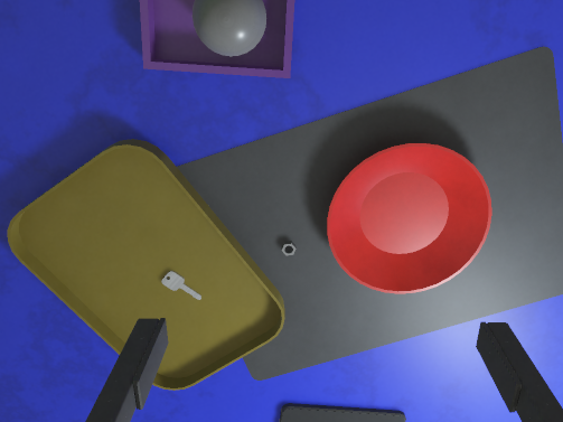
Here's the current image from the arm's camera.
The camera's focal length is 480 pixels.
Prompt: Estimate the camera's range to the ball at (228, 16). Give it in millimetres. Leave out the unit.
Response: 346

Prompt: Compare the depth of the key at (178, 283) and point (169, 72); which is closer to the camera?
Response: point (169, 72)

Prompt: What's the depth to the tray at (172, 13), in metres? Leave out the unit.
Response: 0.398

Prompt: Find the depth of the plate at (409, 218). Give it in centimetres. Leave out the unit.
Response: 47.2

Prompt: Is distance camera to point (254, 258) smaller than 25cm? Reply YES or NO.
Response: NO

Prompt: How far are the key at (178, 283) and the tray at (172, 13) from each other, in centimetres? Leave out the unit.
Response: 25.7

